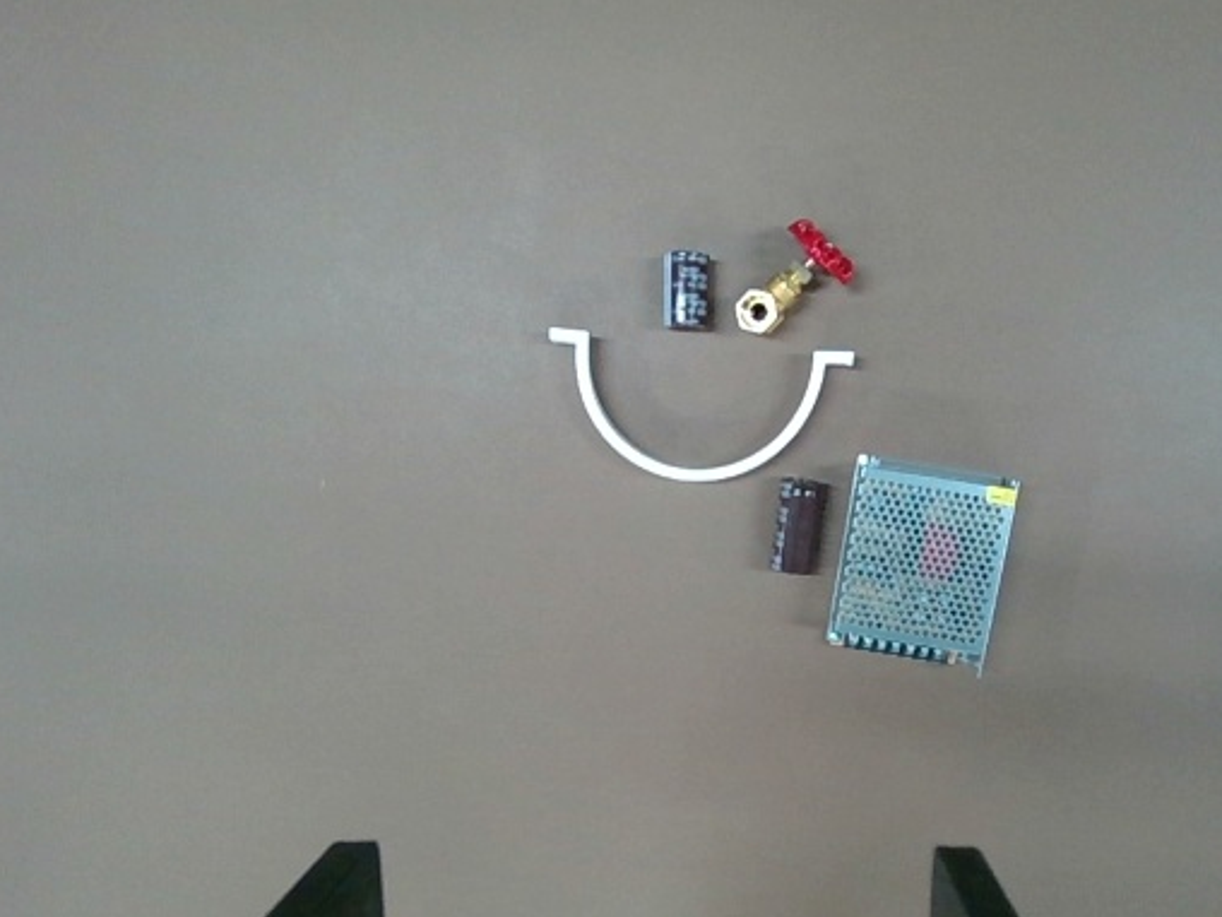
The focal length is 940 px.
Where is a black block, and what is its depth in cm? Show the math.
Pixel: (691, 287)
Opposite edges: (687, 251), (687, 330)
Size in the image = 330 - 251 = 79 px
Physical size ≈ 4.9 cm
Depth = focal length · physical size / size in the image = 940 · 4.9 / 79 = 58.3 cm
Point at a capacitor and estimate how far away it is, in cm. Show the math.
Pixel: (799, 523)
Opposite edges: (793, 574), (805, 481)
Size in the image = √((805 - 793)² + (574 - 481)²) = 94 px
Physical size ≈ 6.2 cm
Depth = focal length · physical size / size in the image = 940 · 6.2 / 94 = 62.0 cm
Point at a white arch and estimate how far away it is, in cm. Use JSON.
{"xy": [698, 475], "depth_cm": 61.3}
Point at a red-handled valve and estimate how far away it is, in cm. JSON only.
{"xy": [799, 277], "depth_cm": 58.5}
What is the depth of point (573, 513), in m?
0.643
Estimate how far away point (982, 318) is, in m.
0.608
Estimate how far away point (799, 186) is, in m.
0.603
